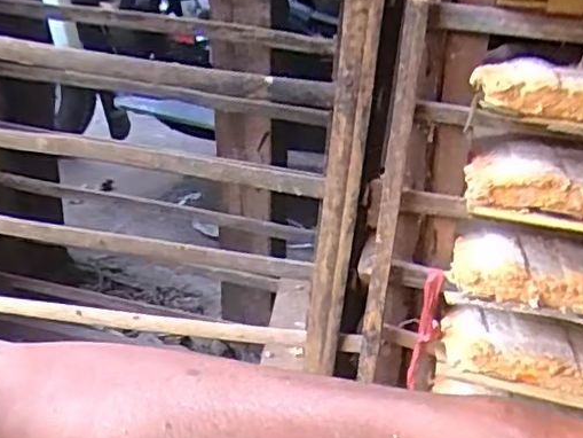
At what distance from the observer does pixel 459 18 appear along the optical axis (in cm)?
61.4

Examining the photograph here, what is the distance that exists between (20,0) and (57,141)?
440mm

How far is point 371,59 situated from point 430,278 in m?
0.22

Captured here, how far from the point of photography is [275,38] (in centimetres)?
99.7

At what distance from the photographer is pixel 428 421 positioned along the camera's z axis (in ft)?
0.81

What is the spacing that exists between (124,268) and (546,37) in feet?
3.50

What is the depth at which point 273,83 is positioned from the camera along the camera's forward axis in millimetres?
689

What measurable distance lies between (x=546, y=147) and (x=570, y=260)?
0.12 meters

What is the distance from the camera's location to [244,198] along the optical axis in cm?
118.1

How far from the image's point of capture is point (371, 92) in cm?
66.5

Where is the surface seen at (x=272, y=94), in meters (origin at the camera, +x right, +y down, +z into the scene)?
(-0.020, -0.124, 0.704)

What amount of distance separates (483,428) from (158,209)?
37.00 inches

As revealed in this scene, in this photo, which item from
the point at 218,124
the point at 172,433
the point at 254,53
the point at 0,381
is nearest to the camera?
the point at 172,433

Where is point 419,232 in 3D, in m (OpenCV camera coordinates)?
(0.133, 0.015, 0.698)

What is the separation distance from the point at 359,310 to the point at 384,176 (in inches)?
5.79

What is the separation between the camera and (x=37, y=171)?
1.16 metres

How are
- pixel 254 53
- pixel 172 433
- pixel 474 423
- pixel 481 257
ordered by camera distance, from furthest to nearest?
pixel 254 53 → pixel 481 257 → pixel 172 433 → pixel 474 423

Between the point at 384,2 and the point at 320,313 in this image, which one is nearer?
the point at 384,2

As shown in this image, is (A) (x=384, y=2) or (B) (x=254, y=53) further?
(B) (x=254, y=53)

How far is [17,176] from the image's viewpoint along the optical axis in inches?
45.74

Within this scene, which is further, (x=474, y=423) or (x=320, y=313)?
(x=320, y=313)

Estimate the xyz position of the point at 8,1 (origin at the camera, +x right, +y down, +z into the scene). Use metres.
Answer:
(-0.445, -0.336, 1.099)

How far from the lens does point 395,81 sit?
649 millimetres
